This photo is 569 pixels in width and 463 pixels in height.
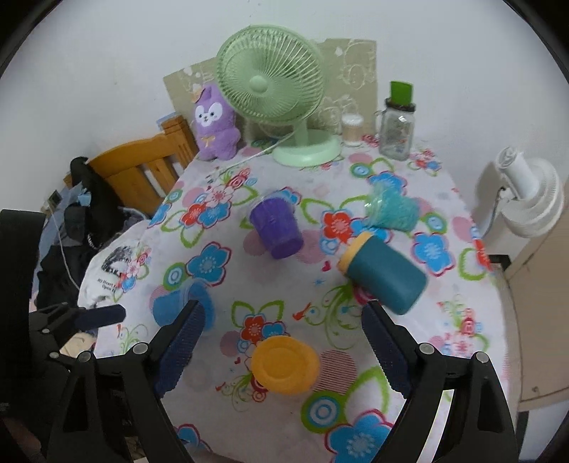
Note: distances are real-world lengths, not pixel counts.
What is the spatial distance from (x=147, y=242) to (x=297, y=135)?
42.7 cm

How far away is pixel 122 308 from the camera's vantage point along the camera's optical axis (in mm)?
171

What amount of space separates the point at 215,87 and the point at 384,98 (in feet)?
1.490

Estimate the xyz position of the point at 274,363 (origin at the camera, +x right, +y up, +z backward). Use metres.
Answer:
(-0.008, -0.106, -0.175)

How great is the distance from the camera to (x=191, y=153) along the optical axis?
62.4 centimetres

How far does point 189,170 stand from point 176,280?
0.371 m

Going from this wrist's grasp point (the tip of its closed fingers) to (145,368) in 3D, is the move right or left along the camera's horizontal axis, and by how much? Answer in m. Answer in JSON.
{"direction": "left", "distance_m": 0.054}

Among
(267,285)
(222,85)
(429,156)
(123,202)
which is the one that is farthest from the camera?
(123,202)

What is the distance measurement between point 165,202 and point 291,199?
0.332 m

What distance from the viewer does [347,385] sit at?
0.211 metres

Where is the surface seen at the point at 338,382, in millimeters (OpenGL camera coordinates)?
(66, -164, -216)

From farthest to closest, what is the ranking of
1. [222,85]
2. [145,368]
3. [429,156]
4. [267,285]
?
1. [429,156]
2. [222,85]
3. [267,285]
4. [145,368]

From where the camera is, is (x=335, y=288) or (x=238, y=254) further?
(x=238, y=254)

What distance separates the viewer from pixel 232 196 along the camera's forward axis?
0.457 meters

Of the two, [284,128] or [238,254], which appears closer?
[238,254]

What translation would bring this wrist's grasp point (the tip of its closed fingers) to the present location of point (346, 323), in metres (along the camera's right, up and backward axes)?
(0.080, -0.065, -0.130)

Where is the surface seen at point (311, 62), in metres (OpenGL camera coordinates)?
(0.046, 0.289, -0.259)

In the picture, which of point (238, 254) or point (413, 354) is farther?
point (238, 254)

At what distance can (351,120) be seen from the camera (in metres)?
0.458

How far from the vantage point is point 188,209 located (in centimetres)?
46.1

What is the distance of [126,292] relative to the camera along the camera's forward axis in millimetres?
348

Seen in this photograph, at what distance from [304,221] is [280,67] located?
0.880 feet

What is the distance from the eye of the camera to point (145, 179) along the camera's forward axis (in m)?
0.756

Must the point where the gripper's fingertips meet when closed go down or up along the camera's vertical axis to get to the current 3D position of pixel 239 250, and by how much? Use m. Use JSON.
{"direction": "up", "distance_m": 0.025}

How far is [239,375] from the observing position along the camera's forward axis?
0.240 metres

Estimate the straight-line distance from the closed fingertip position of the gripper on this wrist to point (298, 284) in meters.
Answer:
0.180

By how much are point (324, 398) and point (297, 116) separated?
0.455 meters
